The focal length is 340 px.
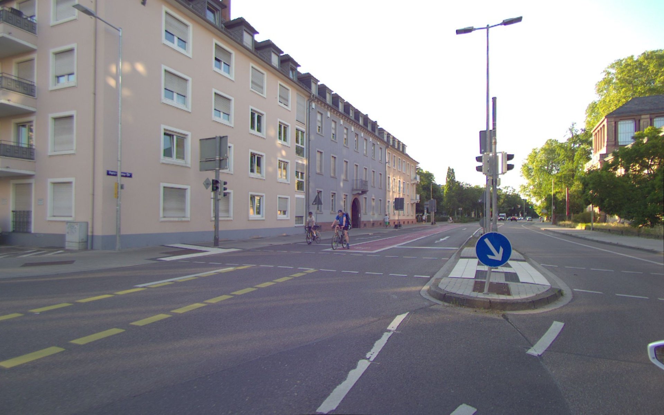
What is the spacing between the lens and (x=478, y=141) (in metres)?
13.5

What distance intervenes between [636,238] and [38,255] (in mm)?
30253

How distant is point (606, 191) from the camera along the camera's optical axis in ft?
91.7

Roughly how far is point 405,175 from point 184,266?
53000mm

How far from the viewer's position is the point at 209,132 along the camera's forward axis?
18.6 metres

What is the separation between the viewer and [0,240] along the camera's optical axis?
49.6ft

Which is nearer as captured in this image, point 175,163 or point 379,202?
point 175,163

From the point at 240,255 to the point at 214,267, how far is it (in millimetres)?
2783

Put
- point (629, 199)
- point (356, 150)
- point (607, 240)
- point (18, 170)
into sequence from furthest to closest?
point (356, 150) → point (629, 199) → point (607, 240) → point (18, 170)

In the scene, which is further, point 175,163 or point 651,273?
point 175,163

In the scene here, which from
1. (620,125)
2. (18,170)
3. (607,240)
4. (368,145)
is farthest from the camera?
(620,125)

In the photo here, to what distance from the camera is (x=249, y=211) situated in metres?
22.1

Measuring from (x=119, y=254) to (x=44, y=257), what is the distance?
6.66 feet

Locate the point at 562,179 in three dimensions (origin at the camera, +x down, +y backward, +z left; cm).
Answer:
(-672, -7735, -5182)

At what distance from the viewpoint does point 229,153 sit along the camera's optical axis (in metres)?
20.1

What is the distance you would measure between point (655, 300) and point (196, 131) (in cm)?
1831

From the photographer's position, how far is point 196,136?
17.8 metres

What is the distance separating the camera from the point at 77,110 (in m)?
13.9

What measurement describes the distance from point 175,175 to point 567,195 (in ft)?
224

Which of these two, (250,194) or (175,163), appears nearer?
(175,163)

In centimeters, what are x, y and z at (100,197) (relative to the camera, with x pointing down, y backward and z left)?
(-47, -1343, 924)

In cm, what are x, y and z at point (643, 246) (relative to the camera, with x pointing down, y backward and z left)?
(178, -1709, -1552)

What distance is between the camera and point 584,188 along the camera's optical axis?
29.5 metres
